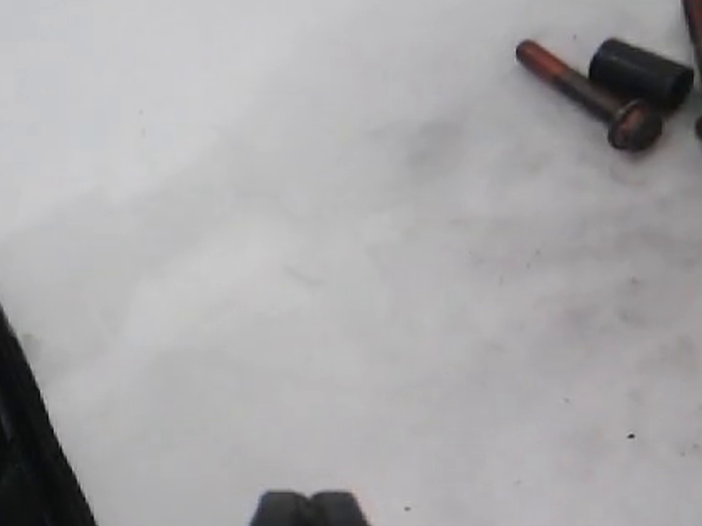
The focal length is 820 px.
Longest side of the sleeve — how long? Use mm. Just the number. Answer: 38
